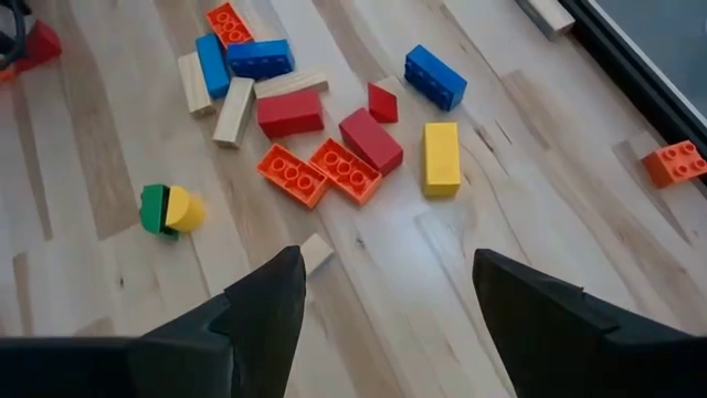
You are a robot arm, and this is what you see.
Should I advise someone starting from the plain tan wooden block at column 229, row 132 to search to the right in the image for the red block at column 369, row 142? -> Yes.
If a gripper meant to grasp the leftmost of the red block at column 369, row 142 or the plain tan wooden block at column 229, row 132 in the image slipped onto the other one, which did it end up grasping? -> The red block.
